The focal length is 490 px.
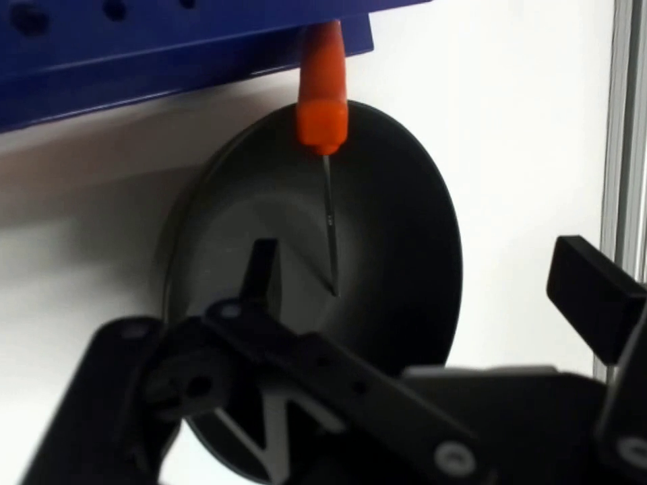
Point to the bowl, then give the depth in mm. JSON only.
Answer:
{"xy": [407, 203], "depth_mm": 253}

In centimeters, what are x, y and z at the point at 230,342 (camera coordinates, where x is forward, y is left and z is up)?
(10.0, 1.9, -2.0)

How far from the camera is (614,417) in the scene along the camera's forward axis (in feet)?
0.237

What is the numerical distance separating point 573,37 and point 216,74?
0.311m

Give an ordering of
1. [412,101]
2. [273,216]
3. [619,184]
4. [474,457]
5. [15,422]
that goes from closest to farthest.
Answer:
1. [474,457]
2. [15,422]
3. [273,216]
4. [412,101]
5. [619,184]

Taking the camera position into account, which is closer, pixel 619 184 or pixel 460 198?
pixel 460 198

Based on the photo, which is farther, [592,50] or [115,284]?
[592,50]

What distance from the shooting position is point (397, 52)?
0.289 m

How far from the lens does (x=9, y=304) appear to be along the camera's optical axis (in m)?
0.198

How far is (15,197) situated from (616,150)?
0.465 meters

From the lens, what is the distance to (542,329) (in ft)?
1.357

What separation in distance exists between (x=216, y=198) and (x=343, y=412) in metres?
0.170

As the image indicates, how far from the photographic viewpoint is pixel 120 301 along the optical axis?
0.722 ft

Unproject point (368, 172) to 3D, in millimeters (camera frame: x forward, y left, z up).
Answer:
(245, -23, 35)

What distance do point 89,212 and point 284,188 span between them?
8.9 centimetres

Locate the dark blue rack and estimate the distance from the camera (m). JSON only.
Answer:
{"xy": [110, 80], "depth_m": 0.192}

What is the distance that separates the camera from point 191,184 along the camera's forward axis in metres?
0.223

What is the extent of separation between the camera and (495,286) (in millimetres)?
370

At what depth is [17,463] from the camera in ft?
0.671
